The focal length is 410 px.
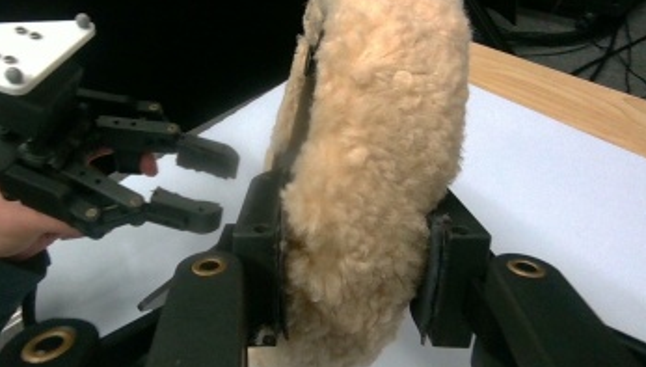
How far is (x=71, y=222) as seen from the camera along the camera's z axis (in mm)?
206

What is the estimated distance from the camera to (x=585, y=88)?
43.7cm

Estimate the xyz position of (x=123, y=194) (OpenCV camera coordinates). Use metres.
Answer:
(-0.108, 0.006, 0.214)

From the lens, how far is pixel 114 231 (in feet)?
1.395

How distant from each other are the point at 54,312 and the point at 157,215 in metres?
0.246

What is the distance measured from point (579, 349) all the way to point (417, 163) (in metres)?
0.041

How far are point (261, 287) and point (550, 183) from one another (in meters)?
0.337

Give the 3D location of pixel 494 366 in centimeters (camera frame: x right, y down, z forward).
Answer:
(2.9, 3.1, 6.9)

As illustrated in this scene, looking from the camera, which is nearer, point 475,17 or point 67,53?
point 67,53

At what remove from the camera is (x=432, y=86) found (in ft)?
0.266

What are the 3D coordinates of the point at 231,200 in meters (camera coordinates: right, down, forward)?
(-0.096, 0.017, 0.420)

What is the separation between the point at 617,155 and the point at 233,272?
388 millimetres

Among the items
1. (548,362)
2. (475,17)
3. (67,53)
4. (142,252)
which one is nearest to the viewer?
(548,362)

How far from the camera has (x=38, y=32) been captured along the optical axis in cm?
18.3

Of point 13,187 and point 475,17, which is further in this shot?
point 475,17

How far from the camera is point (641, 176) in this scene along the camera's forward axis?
33.2cm

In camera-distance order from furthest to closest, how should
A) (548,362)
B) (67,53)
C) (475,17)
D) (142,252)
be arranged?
(475,17), (142,252), (67,53), (548,362)

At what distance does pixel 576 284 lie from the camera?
28.7 centimetres

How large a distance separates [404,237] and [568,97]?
0.436 meters

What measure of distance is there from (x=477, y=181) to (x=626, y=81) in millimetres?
1252

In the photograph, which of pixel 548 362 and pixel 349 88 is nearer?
pixel 548 362

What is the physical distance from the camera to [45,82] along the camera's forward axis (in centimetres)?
18.6

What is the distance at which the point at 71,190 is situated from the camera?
205 mm
